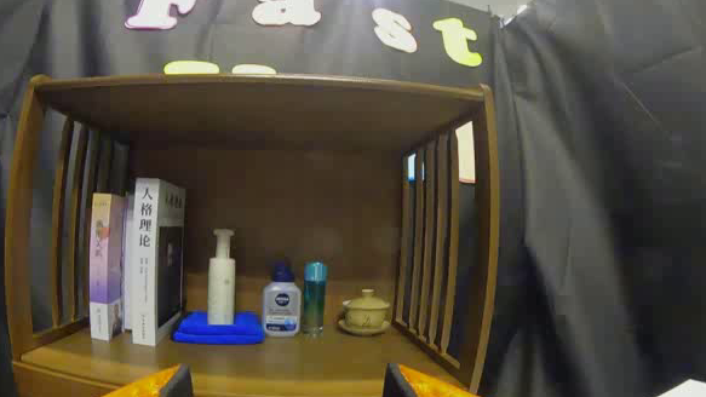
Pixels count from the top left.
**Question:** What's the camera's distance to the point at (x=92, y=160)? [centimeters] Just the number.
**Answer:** 52.3

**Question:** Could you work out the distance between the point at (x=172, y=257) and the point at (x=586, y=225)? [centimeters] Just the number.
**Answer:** 107.4

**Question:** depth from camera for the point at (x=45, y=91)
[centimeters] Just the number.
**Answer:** 36.5

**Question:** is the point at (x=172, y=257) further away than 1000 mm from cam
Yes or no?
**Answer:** no

